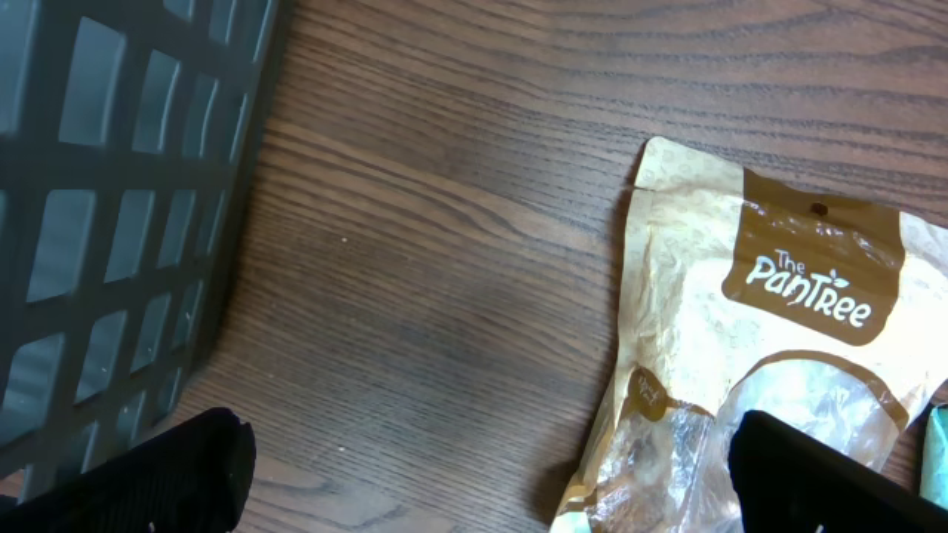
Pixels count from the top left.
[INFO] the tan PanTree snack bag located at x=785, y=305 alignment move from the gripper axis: right 5.0 inches; down 1.1 inches
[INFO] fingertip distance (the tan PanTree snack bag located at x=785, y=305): 6.4 inches
